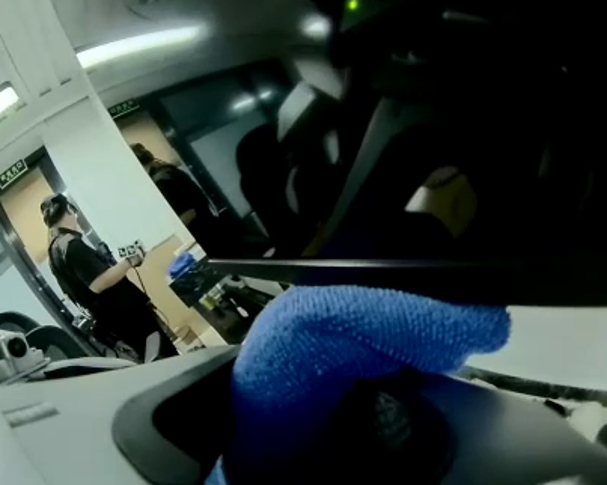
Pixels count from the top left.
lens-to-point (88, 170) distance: 159 cm.
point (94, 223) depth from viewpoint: 168 cm.
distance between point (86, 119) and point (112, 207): 93 cm.
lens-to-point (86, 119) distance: 151 cm.
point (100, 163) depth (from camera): 165 cm.
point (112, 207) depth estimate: 177 cm.
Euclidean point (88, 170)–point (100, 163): 14 cm.
